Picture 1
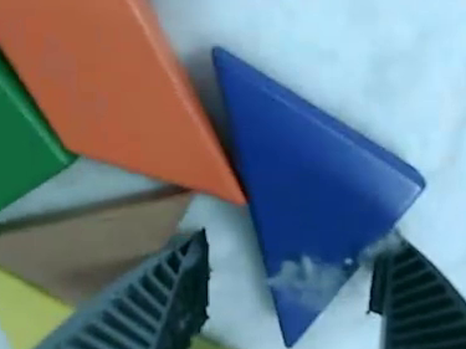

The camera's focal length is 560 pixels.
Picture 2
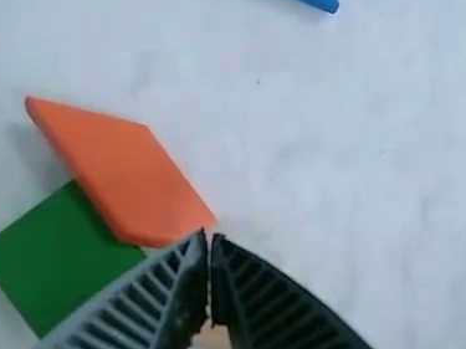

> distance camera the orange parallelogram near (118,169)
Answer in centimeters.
15
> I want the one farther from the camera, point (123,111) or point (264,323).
point (123,111)
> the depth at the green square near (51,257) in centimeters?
15
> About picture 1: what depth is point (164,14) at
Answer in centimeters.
10
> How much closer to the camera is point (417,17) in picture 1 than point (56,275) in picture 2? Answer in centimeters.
6
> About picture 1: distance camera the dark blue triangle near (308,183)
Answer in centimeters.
10
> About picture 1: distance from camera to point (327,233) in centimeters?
11
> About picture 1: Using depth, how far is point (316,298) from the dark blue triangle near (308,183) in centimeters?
3
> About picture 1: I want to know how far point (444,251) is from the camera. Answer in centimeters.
12
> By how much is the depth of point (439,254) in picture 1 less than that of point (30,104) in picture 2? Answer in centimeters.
3
